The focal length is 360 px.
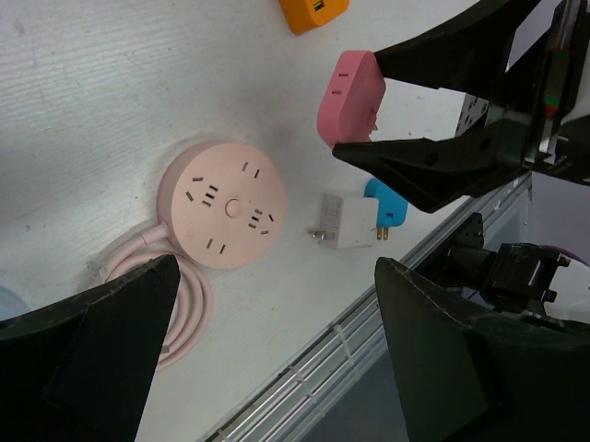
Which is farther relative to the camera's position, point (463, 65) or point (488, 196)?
point (488, 196)

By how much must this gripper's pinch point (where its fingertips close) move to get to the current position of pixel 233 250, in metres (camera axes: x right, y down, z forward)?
(-0.038, 0.004, 0.142)

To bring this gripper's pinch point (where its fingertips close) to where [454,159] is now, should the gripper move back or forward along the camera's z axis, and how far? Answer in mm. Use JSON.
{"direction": "forward", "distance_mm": 30}

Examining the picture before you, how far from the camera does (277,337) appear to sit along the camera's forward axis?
37.7cm

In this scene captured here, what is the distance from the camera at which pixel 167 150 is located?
0.896 ft

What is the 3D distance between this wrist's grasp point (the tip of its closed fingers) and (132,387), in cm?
6.7

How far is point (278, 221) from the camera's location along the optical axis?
0.314m

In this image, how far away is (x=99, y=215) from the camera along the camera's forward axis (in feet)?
0.829

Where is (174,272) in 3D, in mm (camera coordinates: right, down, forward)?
(-47, 20, 149)

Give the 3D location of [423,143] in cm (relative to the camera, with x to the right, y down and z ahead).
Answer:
(7.5, -4.5, 20.0)

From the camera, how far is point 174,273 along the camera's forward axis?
0.149 meters

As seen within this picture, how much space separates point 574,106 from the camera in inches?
6.17

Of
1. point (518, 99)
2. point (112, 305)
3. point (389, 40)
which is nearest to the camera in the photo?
point (112, 305)

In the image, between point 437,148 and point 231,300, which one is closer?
point 437,148

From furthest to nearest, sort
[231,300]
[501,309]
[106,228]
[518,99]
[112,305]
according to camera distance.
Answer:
[501,309] → [231,300] → [106,228] → [518,99] → [112,305]

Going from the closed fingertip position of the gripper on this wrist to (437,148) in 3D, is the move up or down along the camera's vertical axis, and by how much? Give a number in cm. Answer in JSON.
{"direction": "up", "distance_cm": 5.7}

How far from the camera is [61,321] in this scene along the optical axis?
79 millimetres

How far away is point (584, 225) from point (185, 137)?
737 millimetres

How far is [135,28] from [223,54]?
67 millimetres

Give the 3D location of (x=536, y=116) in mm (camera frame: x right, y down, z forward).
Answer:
(108, -47, 156)

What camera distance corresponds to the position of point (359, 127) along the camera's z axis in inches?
9.95

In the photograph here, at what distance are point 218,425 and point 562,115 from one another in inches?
14.46

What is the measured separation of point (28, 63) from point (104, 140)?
0.192 feet

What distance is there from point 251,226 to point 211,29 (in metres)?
0.155

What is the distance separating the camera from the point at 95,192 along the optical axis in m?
0.248

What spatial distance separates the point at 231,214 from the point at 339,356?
10.43 inches

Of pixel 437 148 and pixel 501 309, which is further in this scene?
pixel 501 309
